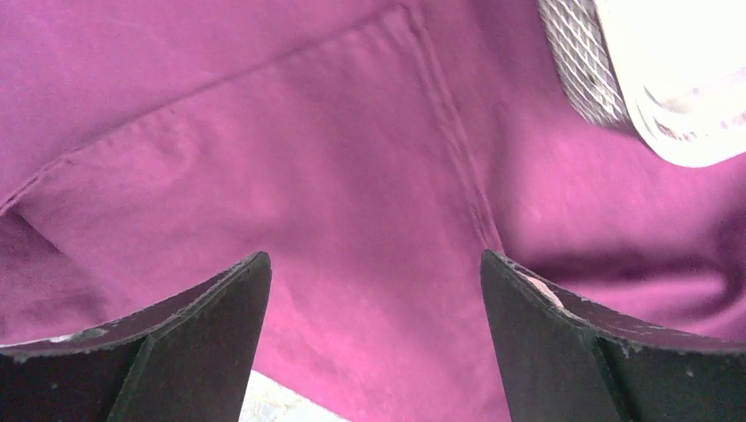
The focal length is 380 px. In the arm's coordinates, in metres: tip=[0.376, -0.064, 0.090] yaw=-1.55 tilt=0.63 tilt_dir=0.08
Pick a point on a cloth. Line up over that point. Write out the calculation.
Cloth: pixel (353, 136)
Spot straight below the gripper: (380, 211)
Error right in the picture ≈ -0.014 m
Error up in the picture ≈ 0.043 m
Picture right, in the arm's axes = (cos(yaw), sin(yaw)) = (cos(-1.55), sin(-1.55)) = (0.021, -1.000)
Picture up, in the arm's axes = (-sin(yaw), cos(yaw)) = (1.000, 0.021)
Move = error right × picture right + error up × picture up = -0.014 × (0.021, -1.000) + 0.043 × (1.000, 0.021) = (0.043, 0.015) m
New position = tip + move = (0.376, -0.064) + (0.043, 0.015) = (0.419, -0.049) m
Length of the move = √(0.043² + 0.015²) = 0.046 m
Lined up to begin with (within 0.02 m)? 0.046 ≥ 0.02, so no
